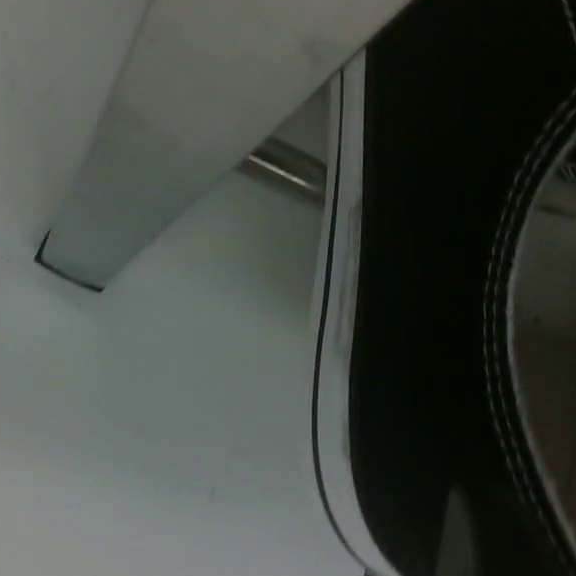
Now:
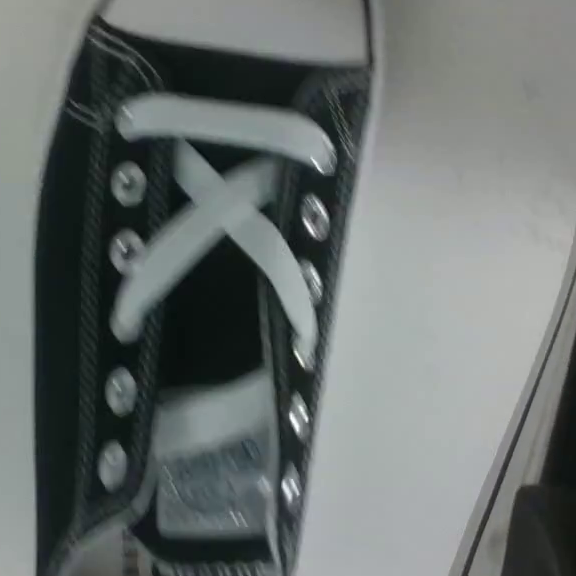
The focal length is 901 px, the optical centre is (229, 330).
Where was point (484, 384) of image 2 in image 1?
out of view
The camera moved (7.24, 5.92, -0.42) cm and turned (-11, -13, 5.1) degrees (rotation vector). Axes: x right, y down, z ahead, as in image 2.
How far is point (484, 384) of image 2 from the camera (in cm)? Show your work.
In image 1: out of view, so can't triangulate
Depth by eye ≈ 30.0 cm
